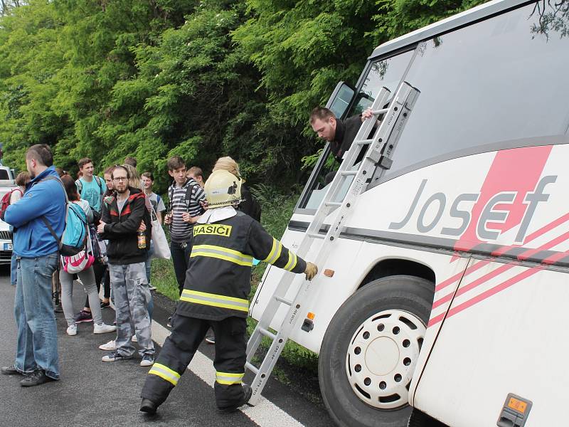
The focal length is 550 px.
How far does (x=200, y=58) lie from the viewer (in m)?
12.5

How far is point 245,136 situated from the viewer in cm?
1280

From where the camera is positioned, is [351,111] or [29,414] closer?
[29,414]

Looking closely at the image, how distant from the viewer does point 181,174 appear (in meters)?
6.31

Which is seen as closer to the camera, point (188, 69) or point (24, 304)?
point (24, 304)

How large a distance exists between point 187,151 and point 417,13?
7093 mm

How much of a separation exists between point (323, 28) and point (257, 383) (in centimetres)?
520

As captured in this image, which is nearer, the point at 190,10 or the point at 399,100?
the point at 399,100

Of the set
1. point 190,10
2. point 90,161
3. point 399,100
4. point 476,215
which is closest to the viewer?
point 476,215

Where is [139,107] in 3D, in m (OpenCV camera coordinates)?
(-3.89, -2.82, 14.69)

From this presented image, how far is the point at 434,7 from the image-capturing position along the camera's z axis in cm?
635

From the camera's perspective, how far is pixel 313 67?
27.2ft

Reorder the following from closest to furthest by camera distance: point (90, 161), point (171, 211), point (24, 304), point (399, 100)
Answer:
point (399, 100) → point (24, 304) → point (171, 211) → point (90, 161)

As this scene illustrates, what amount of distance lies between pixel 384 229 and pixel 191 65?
10006 millimetres

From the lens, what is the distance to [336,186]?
163 inches

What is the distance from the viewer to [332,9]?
784 centimetres

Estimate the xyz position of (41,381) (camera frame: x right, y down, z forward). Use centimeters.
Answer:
(-201, 139, 455)

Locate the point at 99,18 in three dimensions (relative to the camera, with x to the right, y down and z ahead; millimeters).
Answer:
(-5281, -5545, 15656)

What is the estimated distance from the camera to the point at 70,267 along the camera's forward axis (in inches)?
237

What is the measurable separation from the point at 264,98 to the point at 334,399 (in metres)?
10.4

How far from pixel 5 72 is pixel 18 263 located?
2723 cm

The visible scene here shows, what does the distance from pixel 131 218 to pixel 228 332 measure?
5.90ft

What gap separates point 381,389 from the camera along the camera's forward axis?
3074 mm
